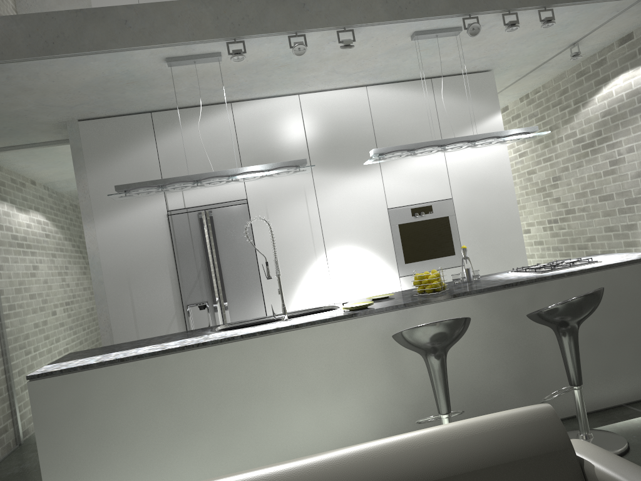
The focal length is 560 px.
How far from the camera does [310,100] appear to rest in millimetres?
5525

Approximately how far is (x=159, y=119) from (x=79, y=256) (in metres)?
1.68

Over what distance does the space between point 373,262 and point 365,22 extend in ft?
7.69

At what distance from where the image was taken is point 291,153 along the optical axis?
17.9 feet

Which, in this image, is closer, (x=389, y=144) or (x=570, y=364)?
(x=570, y=364)

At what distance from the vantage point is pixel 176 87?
188 inches

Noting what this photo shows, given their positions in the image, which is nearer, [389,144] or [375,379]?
[375,379]

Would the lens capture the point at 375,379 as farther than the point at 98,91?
No

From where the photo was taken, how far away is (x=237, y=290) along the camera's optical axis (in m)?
5.28

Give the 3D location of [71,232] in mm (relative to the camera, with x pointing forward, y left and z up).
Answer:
(5715, 2568, 87)

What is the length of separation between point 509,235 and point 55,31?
14.7ft

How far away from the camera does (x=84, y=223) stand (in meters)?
5.12

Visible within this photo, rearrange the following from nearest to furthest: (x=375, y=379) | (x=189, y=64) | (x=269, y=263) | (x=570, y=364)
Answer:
(x=570, y=364) < (x=375, y=379) < (x=189, y=64) < (x=269, y=263)

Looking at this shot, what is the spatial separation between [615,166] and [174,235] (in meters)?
4.60

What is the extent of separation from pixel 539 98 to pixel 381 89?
2543mm

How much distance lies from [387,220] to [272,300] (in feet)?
4.58

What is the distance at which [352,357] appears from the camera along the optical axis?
354 cm

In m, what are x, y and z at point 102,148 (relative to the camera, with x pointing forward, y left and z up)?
(5.18, 2.03, 0.86)

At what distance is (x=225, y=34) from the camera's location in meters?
3.91

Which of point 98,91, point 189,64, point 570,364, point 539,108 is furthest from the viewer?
point 539,108

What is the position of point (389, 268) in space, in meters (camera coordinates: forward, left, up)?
(5.57, -0.69, -0.29)

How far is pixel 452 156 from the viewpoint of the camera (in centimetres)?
574

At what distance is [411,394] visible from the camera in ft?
11.8
